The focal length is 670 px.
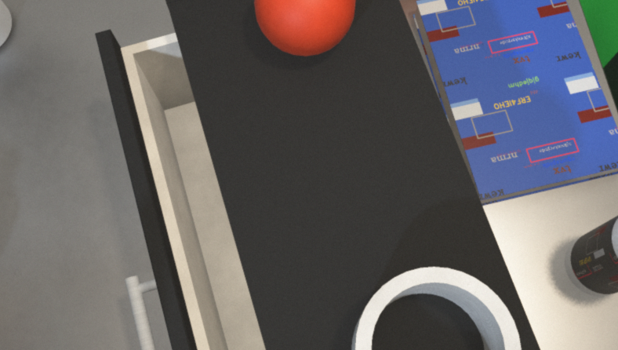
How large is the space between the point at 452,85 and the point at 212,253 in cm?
27.0

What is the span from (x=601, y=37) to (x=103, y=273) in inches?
56.94

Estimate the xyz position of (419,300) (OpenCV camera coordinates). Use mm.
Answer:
(72, 82, 434)

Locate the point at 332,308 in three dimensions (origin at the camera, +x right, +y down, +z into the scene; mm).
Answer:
(15, 87, 433)

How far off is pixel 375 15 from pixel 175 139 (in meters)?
0.23

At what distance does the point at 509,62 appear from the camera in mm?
629

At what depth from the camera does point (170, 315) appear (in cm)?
44.0

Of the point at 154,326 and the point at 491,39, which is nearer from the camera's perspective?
the point at 154,326

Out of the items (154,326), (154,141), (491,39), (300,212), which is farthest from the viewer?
(491,39)

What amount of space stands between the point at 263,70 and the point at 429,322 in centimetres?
21.1

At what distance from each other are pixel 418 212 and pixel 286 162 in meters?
0.10

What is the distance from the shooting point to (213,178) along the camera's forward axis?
0.62 m

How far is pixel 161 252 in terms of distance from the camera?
453 mm

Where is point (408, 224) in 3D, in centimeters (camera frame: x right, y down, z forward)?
(6.7, 3.4, 45.0)

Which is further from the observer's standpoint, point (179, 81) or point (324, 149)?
point (179, 81)

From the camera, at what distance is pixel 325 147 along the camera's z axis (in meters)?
0.47

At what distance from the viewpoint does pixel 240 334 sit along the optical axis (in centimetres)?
57.3

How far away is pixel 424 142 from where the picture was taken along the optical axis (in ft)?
1.53

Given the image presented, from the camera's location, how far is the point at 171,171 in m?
0.55

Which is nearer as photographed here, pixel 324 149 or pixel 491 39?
pixel 324 149

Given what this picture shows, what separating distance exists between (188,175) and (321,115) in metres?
0.19

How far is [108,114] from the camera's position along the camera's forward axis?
64.6cm

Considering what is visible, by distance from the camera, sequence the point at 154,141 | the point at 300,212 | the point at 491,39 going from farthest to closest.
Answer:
the point at 491,39 > the point at 154,141 > the point at 300,212
